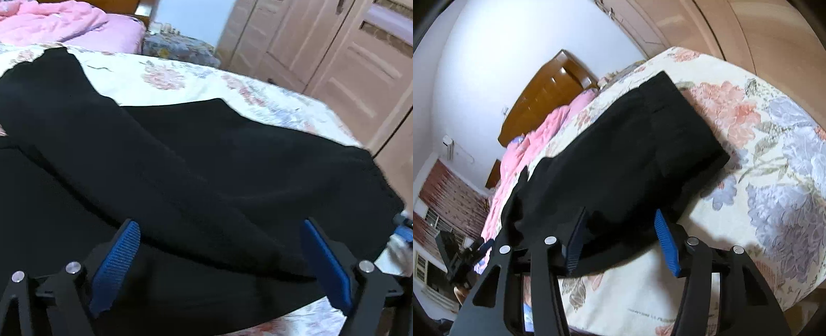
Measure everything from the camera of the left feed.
depth check: the wooden wardrobe at pixel x=384, y=33 vs pixel x=240, y=223, which is farther -> The wooden wardrobe at pixel x=384, y=33
depth check: pixel x=230, y=134 vs the flowered bedsheet at pixel x=168, y=77, which is farther -> The flowered bedsheet at pixel x=168, y=77
depth check: pixel x=341, y=315 vs pixel x=313, y=243, which is farther -> Pixel x=341, y=315
depth check: pixel x=354, y=268 vs pixel x=314, y=35, which is farther -> Pixel x=314, y=35
Need depth of pixel x=358, y=195 from the camera. -> Around 0.286 m
How far is it from the flowered bedsheet at pixel x=168, y=77 over to the wooden wardrobe at pixel x=384, y=33? -> Around 0.634 m
how far is pixel x=230, y=134 from pixel x=341, y=315 in real life -> Around 0.266 m
